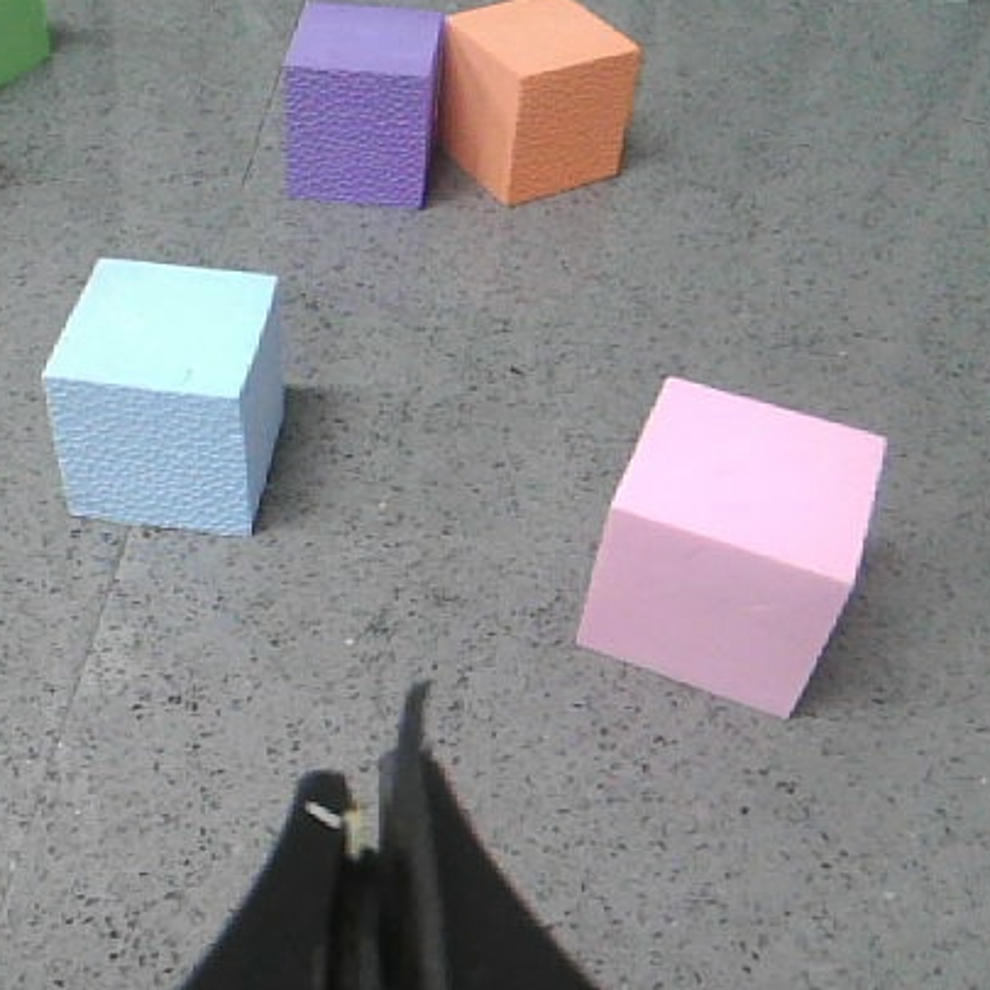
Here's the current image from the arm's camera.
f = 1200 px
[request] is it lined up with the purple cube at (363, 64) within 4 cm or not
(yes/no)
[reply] No
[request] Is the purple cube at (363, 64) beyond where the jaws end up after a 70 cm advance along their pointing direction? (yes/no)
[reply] No
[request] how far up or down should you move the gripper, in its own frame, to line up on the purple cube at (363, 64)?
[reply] Up by 7.6 cm
